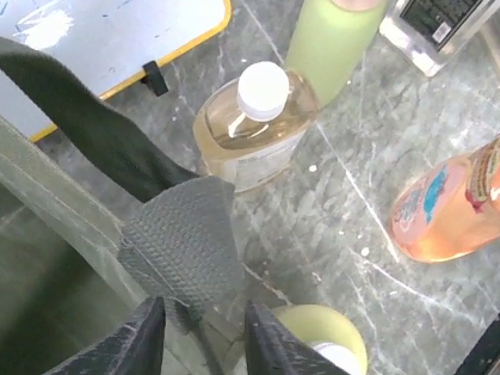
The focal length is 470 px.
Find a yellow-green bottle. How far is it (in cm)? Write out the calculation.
Pixel: (343, 12)
Opposite edges: (302, 7), (372, 36)
Apparent span = sqrt((372 - 302)^2 + (36 - 7)^2) = 76 px
Real span ≈ 5.8 cm
Depth = focal length * real span / apparent span = 470 * 5.8 / 76 = 35.9 cm
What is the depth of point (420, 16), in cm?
41.4
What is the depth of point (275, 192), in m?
0.46
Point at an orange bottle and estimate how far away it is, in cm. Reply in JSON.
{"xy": [486, 194], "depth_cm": 28.7}
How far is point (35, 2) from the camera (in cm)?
39.7
